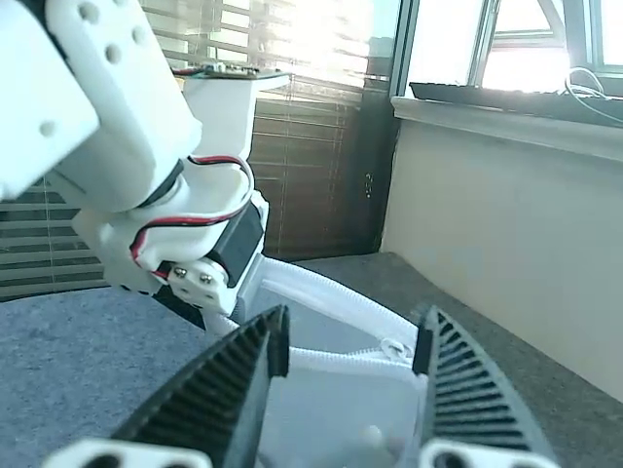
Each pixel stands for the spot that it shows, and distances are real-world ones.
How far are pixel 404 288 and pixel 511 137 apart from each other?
254 mm

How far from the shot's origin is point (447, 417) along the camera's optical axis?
8.4cm

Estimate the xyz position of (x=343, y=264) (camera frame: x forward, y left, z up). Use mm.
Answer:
(712, -31, -49)

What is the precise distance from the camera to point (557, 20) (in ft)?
2.622

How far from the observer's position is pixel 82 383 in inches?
15.51

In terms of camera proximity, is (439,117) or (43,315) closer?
(43,315)

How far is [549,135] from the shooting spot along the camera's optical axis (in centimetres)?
50.8

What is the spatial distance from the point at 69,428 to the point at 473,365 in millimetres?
364

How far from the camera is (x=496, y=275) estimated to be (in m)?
0.596

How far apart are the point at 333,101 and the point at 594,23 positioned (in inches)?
18.42

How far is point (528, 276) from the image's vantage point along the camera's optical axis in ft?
1.822

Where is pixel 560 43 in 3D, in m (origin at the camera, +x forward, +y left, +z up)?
(0.812, -0.436, 0.352)

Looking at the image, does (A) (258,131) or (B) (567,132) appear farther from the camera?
(A) (258,131)

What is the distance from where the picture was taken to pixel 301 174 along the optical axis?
73.9 cm

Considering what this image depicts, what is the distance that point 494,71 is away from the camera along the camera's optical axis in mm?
807

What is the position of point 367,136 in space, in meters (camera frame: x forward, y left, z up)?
(0.774, -0.077, 0.171)

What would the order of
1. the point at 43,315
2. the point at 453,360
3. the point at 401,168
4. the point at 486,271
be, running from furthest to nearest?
1. the point at 401,168
2. the point at 486,271
3. the point at 43,315
4. the point at 453,360

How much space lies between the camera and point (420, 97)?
0.692 m

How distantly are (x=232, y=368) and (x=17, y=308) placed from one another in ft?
1.659

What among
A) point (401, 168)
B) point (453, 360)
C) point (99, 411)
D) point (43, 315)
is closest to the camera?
point (453, 360)

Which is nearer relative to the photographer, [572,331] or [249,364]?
[249,364]

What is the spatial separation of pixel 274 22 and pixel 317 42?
75 mm

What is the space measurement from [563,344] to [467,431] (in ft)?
1.668
